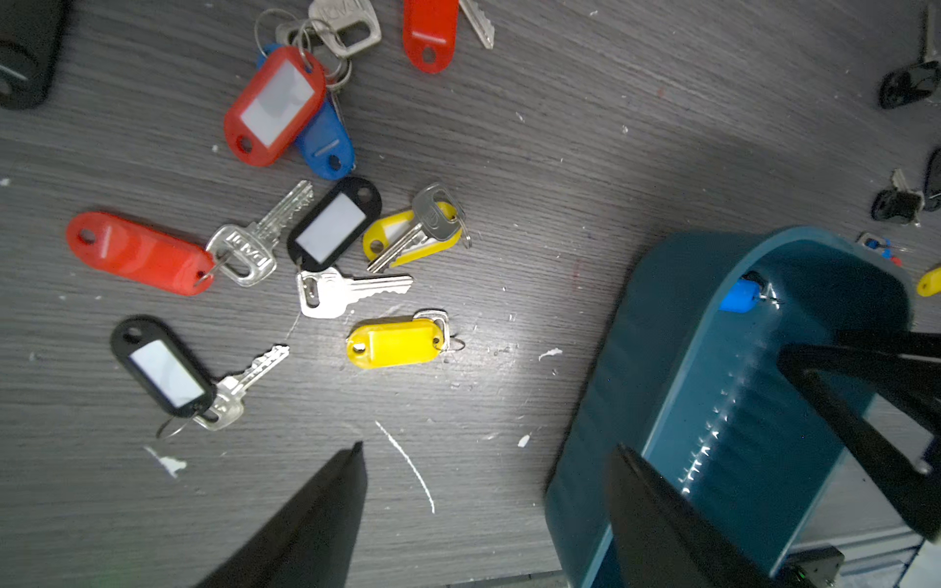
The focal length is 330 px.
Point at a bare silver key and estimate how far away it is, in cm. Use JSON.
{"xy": [328, 292], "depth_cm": 15.8}
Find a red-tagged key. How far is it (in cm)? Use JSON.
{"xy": [115, 246], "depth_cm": 12.9}
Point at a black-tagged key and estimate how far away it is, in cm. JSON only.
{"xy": [152, 354], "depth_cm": 14.3}
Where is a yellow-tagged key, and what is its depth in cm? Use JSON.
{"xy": [393, 344], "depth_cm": 16.9}
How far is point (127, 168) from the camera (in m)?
0.127
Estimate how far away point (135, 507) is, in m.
0.164
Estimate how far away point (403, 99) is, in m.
0.146
